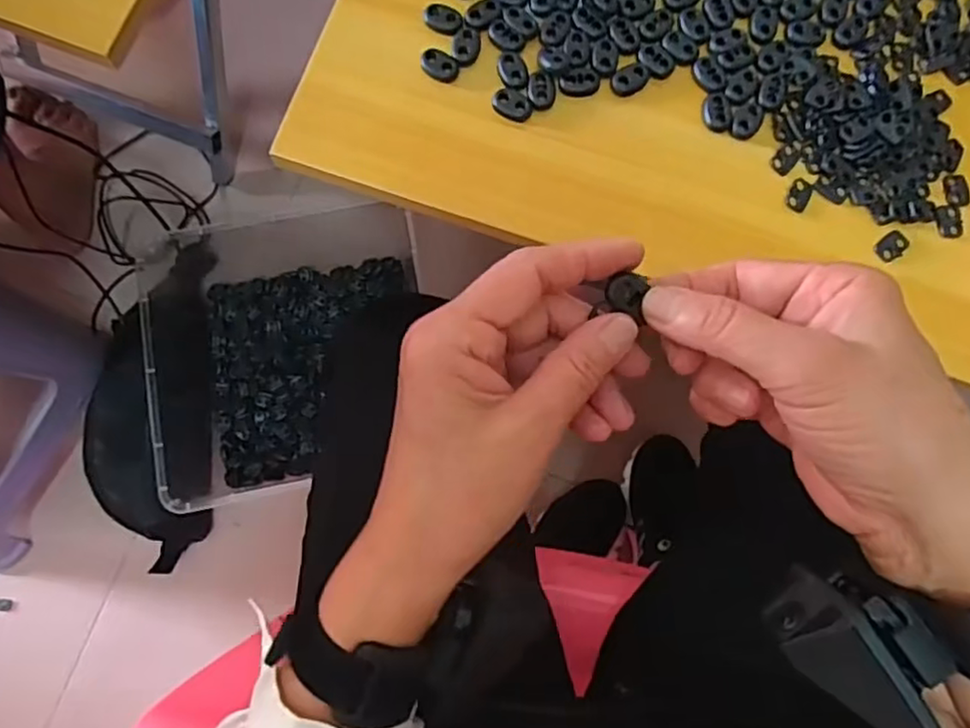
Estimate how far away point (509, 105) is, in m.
0.36
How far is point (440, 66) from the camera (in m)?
0.36
